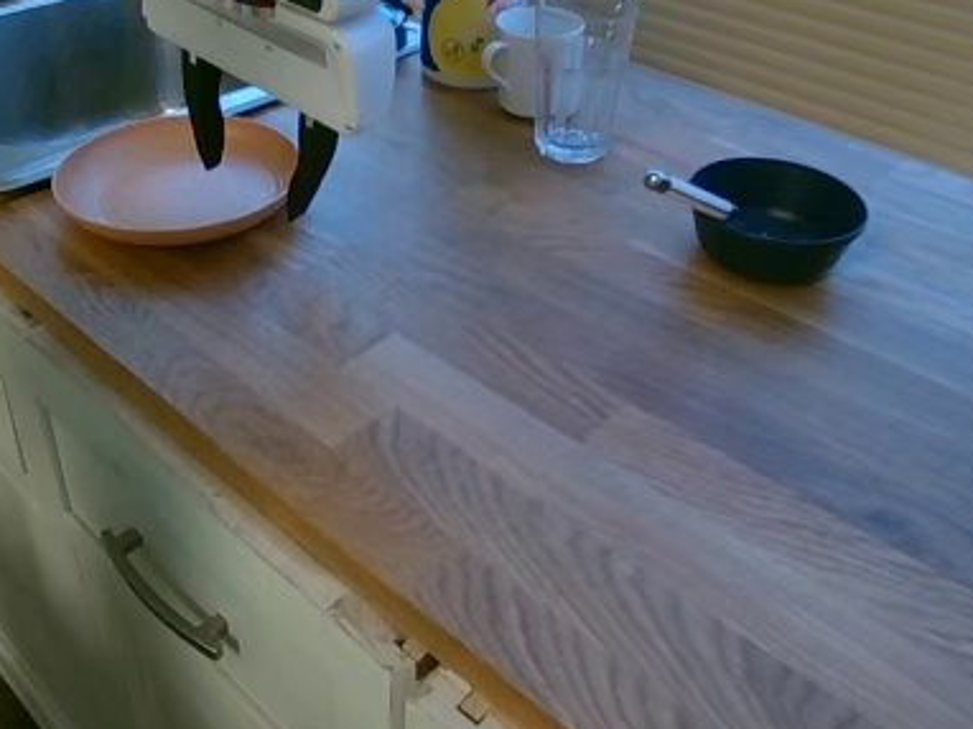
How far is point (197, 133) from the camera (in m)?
0.733
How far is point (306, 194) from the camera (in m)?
0.699
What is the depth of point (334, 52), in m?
0.600
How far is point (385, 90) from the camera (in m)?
0.624
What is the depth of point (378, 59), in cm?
60.6
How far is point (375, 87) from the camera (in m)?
0.613
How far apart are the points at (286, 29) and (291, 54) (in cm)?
1.6
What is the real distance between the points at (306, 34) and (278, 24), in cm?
2.3
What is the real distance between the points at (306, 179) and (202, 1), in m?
0.136
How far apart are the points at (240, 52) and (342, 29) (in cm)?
9.9
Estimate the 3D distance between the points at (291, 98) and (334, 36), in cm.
7.0
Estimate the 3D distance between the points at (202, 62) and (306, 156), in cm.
10.3
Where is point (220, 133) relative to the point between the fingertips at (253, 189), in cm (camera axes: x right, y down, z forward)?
-2.5, -4.1, 0.3
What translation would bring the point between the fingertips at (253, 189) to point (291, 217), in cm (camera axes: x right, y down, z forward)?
3.1, 2.1, -3.0
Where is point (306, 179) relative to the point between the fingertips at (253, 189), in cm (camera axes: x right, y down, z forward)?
4.4, -0.5, -5.3
